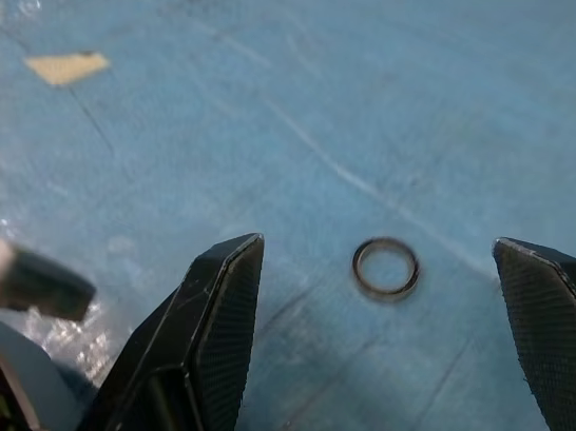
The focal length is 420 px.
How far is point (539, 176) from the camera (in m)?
0.157
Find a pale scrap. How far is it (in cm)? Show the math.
Position in the image: (66, 67)
Endpoints: (34, 72), (108, 65)
Apparent size = √((108 - 34)² + (72 - 65)²) = 74 px
Actual size ≈ 3.2 cm
Distance = focal length · actual size / apparent size = 420 · 3.2 / 74 = 18.2 cm
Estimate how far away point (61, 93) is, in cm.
17.6
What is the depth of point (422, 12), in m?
0.227
